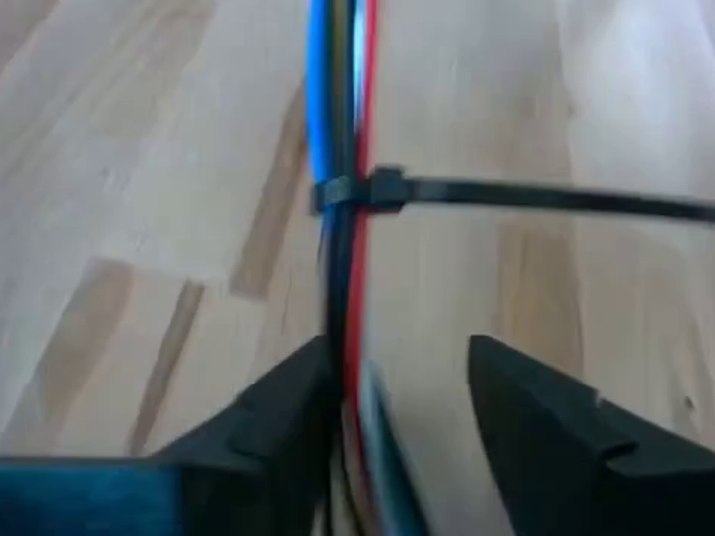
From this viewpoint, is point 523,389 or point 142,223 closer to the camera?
point 523,389

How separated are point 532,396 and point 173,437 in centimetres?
7.6

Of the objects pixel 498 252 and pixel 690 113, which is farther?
pixel 690 113

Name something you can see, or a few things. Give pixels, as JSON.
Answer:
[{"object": "cables", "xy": [339, 134]}, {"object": "black zip tie", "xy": [378, 190]}]

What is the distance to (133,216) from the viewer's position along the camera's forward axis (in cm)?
12.6

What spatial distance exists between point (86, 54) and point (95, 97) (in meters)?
0.017

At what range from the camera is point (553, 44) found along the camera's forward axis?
21.4 centimetres

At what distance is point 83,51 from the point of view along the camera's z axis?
0.145m

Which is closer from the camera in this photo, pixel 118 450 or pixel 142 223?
pixel 118 450

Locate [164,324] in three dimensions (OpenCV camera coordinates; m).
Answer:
(-0.046, 0.014, 0.116)

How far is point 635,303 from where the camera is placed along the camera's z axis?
159mm

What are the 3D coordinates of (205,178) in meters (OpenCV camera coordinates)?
(-0.043, -0.025, 0.137)

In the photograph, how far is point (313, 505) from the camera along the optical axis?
80 mm

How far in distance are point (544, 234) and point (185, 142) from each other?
0.115 meters

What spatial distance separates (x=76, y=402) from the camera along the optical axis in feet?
0.341

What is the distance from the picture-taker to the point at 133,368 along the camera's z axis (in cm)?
11.0

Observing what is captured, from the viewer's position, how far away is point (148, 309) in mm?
117

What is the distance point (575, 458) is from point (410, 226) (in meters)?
0.087
